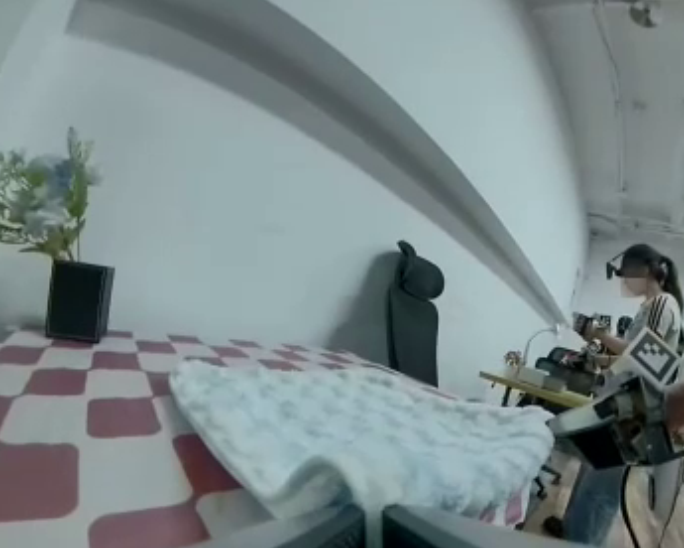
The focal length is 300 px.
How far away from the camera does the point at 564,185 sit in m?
2.317

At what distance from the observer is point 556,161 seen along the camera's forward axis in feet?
6.736

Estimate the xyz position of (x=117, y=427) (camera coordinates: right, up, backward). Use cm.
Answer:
(-19.5, -11.7, -20.0)

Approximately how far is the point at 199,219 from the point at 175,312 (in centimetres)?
21.5

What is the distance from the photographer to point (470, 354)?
1.695 meters

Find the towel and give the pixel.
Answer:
[347,417]

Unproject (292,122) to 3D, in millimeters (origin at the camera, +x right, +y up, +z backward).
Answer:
(-133, 410, -806)

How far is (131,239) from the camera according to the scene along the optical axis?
57.7 centimetres

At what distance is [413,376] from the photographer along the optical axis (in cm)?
95.0

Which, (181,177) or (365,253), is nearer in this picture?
(181,177)

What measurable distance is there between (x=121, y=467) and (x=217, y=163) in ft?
2.205

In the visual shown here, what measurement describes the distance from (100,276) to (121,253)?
18.3 centimetres

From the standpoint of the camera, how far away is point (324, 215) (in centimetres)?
89.9

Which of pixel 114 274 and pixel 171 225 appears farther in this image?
pixel 171 225

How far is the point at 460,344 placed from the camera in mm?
1586

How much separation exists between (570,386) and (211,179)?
101.24 inches

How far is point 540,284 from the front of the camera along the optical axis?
2230 mm

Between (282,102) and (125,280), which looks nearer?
(125,280)
